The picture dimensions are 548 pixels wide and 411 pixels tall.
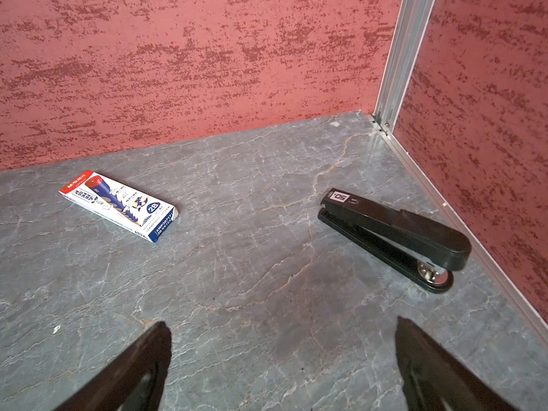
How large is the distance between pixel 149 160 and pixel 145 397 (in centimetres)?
38.1

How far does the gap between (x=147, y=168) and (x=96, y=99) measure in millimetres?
132

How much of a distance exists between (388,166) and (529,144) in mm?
145

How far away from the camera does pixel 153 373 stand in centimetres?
8.6

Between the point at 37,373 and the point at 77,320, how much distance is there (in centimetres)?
4.4

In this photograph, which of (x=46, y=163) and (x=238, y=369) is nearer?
(x=238, y=369)

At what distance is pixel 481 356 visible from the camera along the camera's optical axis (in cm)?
20.0

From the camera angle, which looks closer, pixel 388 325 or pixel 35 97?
pixel 388 325

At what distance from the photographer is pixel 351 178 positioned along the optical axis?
0.340 m

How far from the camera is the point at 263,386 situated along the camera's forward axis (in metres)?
0.201

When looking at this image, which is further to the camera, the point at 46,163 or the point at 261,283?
the point at 46,163

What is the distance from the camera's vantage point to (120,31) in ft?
1.065

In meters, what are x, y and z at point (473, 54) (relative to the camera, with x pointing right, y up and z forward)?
(0.248, 0.175, 0.282)

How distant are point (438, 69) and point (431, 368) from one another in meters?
0.404

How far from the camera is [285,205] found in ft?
1.047

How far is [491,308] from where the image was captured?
0.222 meters

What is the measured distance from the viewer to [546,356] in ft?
0.645

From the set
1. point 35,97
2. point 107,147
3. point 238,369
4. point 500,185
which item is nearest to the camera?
point 238,369

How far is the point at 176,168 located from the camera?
1.250 ft

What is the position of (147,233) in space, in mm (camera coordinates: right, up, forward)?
(-153, -31, 289)

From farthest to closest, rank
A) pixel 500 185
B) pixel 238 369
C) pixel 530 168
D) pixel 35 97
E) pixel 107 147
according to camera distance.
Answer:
pixel 107 147
pixel 35 97
pixel 500 185
pixel 530 168
pixel 238 369

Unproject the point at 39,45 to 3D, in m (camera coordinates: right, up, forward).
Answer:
(-0.321, 0.204, 0.323)

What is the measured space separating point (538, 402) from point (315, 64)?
44.5 centimetres
